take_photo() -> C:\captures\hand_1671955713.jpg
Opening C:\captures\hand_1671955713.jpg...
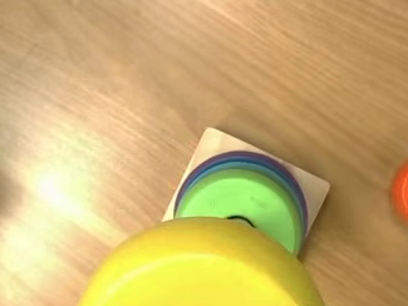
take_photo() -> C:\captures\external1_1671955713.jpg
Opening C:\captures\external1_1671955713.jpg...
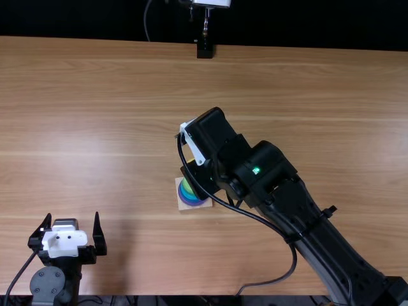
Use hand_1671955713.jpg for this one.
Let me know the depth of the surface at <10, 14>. 0.334 metres.
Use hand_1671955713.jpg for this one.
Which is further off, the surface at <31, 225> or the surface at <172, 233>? The surface at <31, 225>.
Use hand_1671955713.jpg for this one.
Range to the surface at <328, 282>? 0.310 metres.
